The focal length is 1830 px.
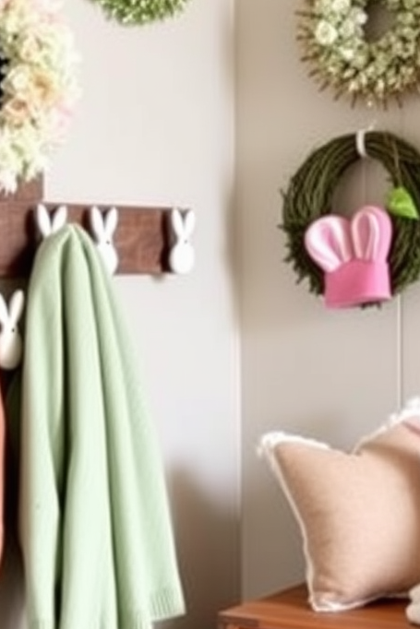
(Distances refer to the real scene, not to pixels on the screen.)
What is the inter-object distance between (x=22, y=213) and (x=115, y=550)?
1.75 feet

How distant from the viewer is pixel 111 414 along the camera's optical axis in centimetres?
279

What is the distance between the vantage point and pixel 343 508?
2.90 metres

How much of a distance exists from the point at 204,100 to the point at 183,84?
7 cm

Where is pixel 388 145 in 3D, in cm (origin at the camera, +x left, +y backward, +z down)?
(-31, -317, -29)

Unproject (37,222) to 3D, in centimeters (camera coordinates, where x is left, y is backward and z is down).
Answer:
(26, -284, -14)

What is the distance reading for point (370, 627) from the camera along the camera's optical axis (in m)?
2.78

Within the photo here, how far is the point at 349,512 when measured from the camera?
2.90 m

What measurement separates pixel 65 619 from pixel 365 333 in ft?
2.83

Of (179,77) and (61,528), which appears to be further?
(179,77)

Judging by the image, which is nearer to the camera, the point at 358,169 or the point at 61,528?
the point at 61,528

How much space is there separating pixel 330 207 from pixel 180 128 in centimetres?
30

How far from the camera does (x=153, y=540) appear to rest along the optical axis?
286 centimetres

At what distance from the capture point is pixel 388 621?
111 inches

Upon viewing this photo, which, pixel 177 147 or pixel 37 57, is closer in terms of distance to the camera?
pixel 37 57

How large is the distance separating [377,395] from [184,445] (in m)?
0.35

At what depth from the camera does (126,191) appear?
3.10m

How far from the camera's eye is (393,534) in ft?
9.56

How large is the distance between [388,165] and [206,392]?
20.6 inches

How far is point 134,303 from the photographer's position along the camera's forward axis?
10.2 feet

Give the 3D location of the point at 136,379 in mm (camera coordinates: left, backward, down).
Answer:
(114, -2852, 101)
